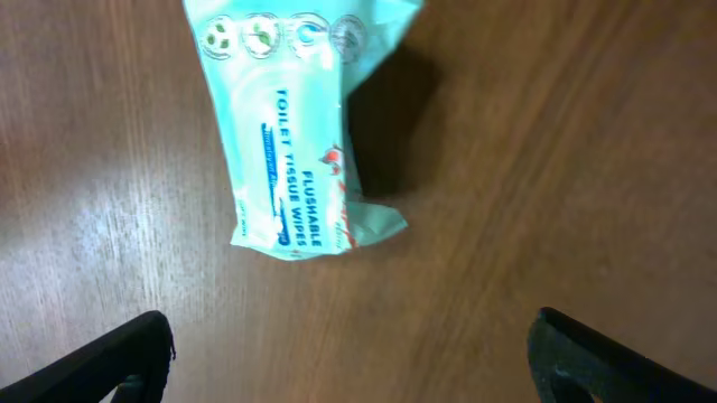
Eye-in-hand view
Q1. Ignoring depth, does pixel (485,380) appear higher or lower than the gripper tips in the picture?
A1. lower

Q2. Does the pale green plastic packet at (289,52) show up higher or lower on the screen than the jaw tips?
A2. higher

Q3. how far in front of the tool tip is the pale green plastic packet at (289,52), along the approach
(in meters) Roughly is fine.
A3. 0.05m

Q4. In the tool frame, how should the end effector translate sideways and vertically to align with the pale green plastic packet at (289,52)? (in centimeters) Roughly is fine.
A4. 2cm to the left / 6cm up

